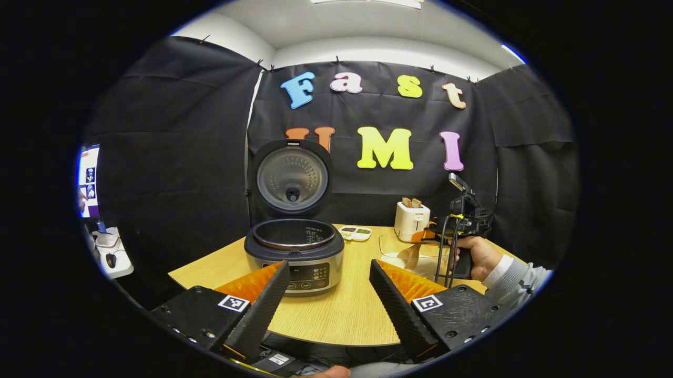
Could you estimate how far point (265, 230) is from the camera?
15.2 inches.
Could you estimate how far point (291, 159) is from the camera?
16.4 inches.
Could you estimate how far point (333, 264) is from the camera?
11.4 inches.
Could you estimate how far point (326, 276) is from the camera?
11.2 inches.
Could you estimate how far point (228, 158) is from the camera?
34.7 inches.
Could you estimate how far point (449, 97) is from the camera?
31.4 inches.
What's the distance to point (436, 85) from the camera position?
32.3 inches.
